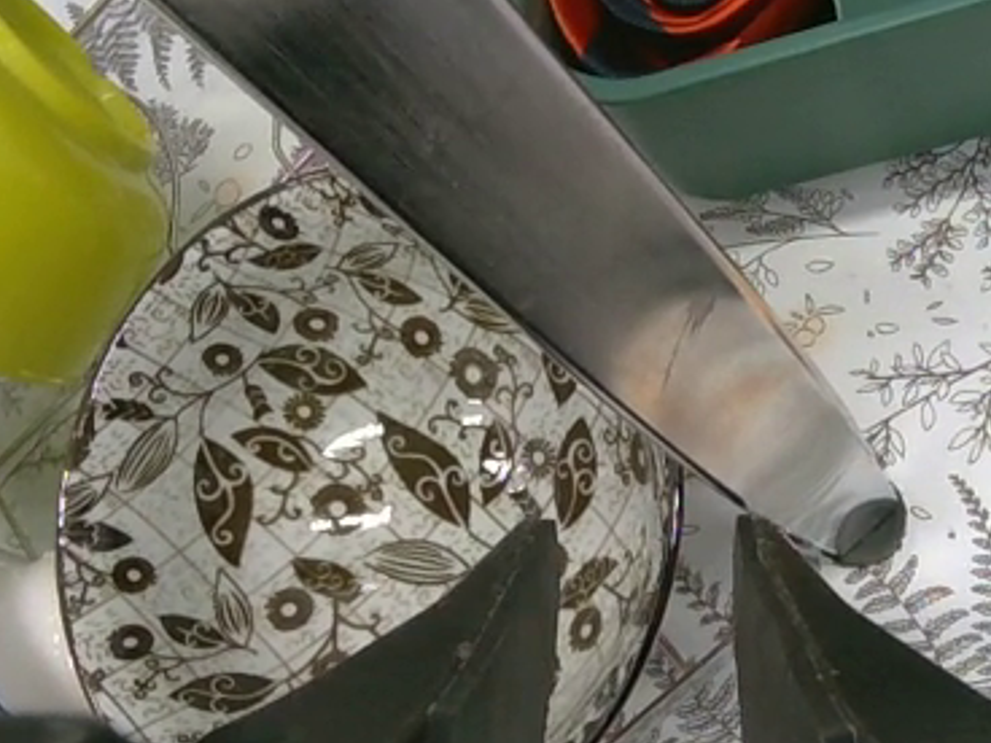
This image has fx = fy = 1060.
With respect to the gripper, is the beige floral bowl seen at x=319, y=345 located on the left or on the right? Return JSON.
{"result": "left"}
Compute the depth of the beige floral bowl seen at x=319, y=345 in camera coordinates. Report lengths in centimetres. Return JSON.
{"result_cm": 22.1}
